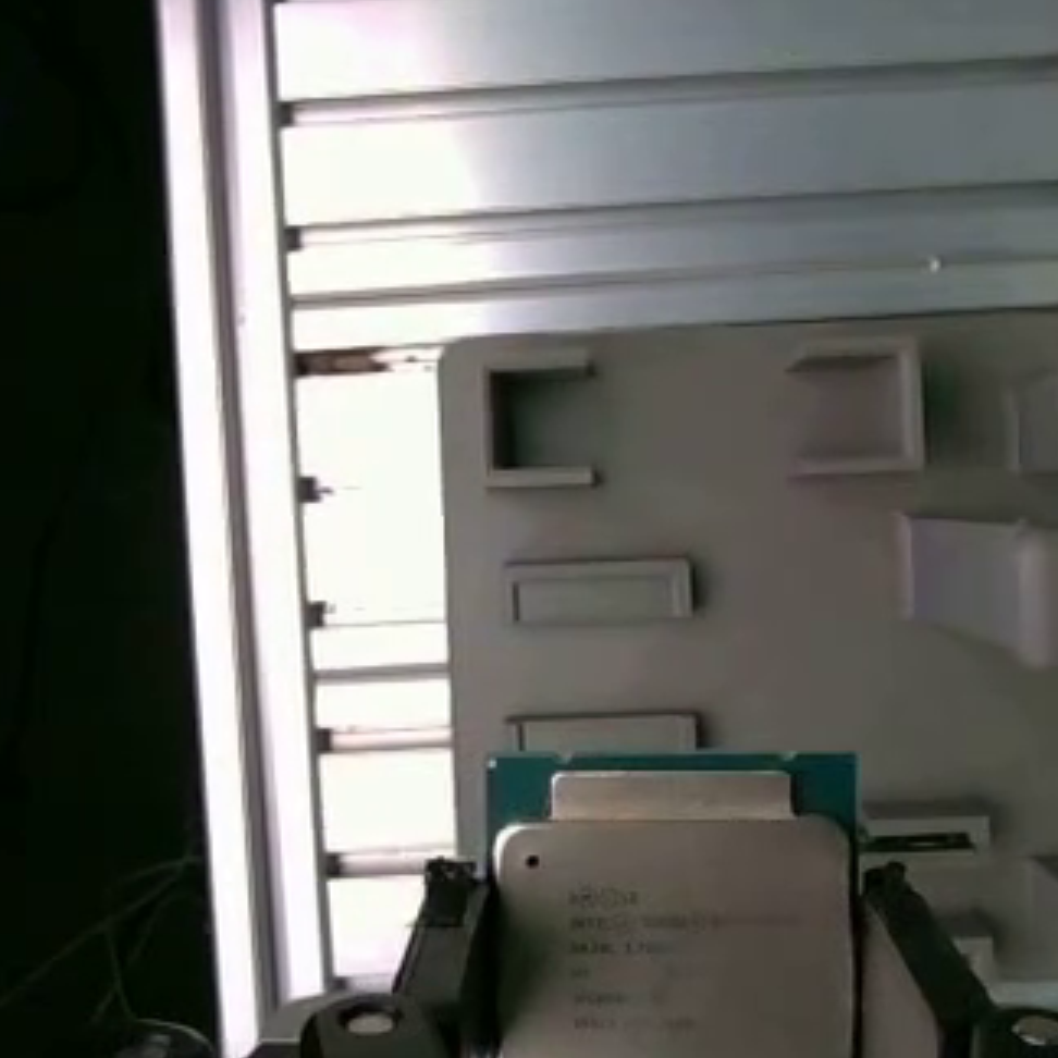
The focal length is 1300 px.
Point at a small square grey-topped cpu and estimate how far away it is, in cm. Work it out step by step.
Pixel: (677, 955)
Edge pixels: (504, 955), (850, 955)
Apparent size = 850 - 504 = 346 px
Physical size: about 4.0 cm
Depth = focal length * physical size / apparent size = 1300 * 4.0 / 346 = 15.0 cm
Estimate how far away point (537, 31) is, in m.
0.408
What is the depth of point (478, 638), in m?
0.401
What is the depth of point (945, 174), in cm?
40.6
